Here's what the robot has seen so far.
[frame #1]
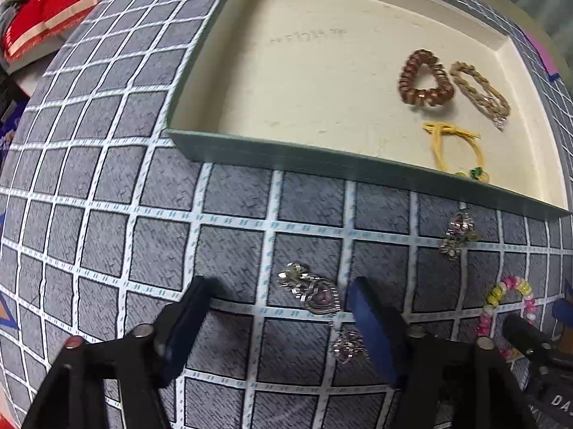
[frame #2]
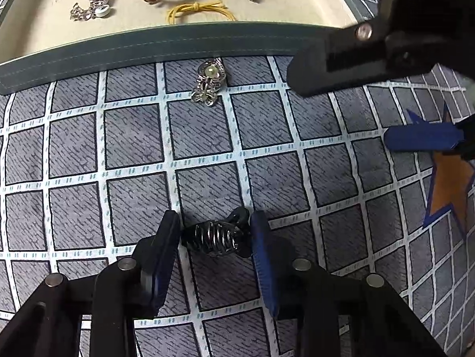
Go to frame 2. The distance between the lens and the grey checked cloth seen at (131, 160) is 13.6 cm.
